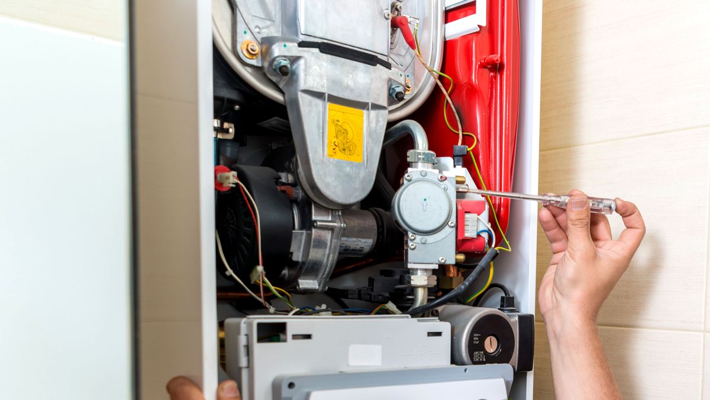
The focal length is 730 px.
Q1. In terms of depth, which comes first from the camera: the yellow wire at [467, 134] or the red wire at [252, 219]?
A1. The red wire.

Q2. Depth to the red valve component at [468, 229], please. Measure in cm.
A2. ~82.8 centimetres.

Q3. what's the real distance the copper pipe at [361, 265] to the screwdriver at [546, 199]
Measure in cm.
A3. ~24.1 centimetres.

